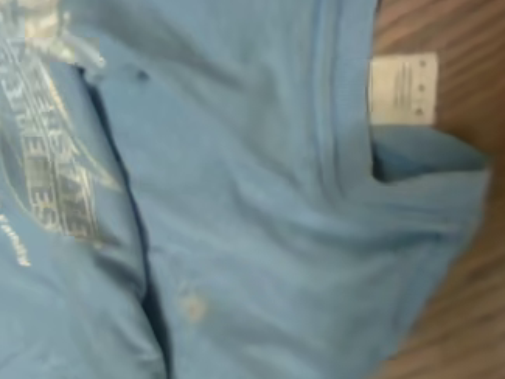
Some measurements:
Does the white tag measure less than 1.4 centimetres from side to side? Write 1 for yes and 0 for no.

0

